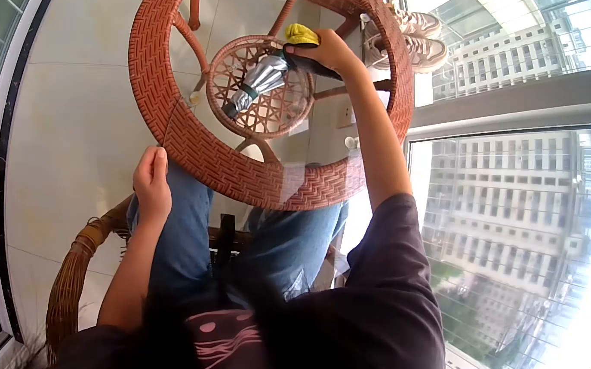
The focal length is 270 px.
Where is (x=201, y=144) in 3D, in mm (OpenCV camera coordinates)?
(-137, -59, 367)

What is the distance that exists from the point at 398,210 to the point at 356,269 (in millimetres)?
86

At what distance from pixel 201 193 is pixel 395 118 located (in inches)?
15.47

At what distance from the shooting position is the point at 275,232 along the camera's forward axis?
509mm

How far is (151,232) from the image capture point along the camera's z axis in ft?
1.061

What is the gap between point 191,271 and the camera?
0.430 metres

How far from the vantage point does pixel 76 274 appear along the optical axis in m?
0.270

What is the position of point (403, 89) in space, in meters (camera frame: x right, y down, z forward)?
(0.233, -0.192, 0.496)

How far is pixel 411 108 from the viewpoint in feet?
1.659

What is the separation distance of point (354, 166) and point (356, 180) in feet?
0.085

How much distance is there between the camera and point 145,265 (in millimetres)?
309

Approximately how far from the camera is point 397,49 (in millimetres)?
486

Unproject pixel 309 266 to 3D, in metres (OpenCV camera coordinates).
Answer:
(0.030, 0.154, 0.484)

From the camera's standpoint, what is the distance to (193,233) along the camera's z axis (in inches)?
16.47

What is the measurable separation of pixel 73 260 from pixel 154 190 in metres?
0.177

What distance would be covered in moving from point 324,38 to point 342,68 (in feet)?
0.216

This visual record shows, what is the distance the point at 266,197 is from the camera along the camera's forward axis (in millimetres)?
414
